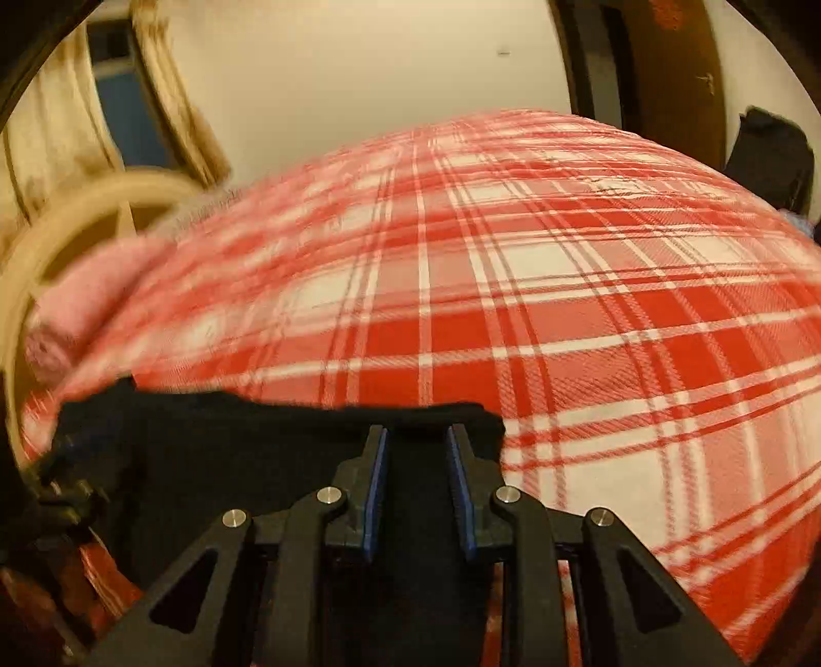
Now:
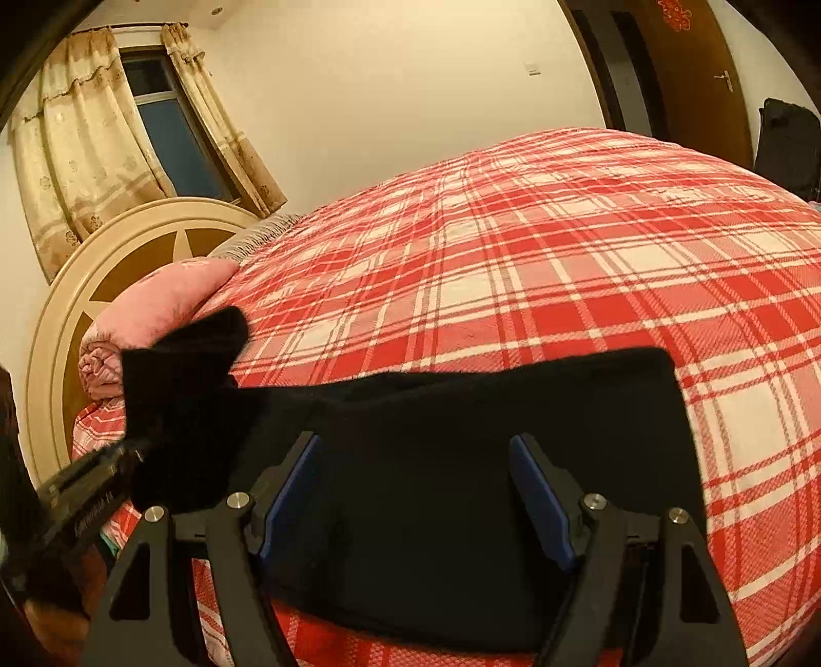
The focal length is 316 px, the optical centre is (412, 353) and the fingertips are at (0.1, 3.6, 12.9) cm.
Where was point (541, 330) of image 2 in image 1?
[368, 351]
